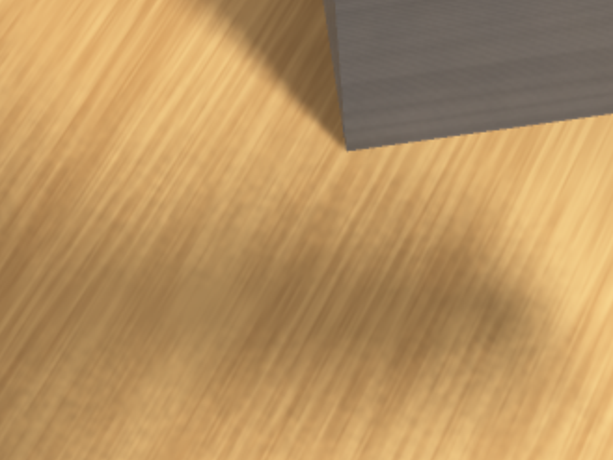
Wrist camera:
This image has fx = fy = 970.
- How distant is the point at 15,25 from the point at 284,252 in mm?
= 62
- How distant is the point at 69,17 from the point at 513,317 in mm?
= 89
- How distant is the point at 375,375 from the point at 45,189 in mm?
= 60
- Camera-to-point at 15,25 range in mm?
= 167
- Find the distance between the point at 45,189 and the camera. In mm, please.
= 155
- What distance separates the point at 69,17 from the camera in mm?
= 167
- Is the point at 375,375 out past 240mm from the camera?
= no
